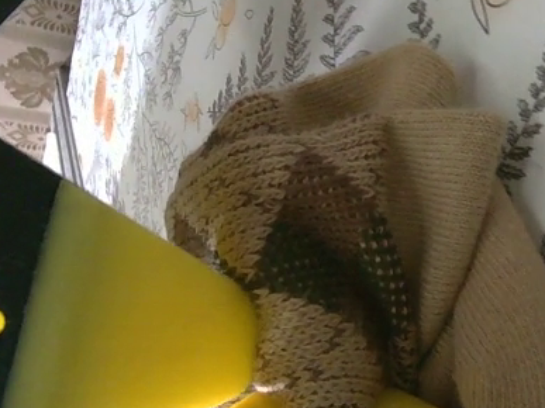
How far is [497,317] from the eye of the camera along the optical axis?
77 millimetres

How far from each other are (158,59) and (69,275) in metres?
0.229

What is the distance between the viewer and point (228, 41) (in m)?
0.200

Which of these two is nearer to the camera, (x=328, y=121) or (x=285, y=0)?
(x=328, y=121)

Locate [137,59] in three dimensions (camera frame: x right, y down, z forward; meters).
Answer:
(-0.074, -0.080, 0.313)

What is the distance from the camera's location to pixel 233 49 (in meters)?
0.196

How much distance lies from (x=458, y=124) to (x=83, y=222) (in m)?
0.055

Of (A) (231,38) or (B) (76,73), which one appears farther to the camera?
(B) (76,73)

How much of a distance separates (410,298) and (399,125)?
2.8cm

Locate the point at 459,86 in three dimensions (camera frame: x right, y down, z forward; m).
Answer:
(0.035, -0.022, 0.101)

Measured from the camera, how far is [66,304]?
0.210 ft

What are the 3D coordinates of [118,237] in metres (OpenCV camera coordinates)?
(-0.018, 0.004, 0.068)

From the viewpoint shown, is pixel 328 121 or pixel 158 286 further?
pixel 328 121

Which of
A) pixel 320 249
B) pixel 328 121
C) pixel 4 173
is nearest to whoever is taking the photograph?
pixel 4 173

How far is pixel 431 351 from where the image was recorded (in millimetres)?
87

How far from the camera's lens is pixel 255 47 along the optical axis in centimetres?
18.0

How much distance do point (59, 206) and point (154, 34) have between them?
23.9cm

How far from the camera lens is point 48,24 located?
562 mm

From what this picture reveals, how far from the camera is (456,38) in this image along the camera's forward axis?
0.102m

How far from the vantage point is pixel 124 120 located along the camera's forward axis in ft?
1.079

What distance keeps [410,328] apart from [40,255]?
5.5 centimetres

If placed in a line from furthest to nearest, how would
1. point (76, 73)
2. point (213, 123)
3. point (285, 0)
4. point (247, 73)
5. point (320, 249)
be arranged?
point (76, 73)
point (213, 123)
point (247, 73)
point (285, 0)
point (320, 249)
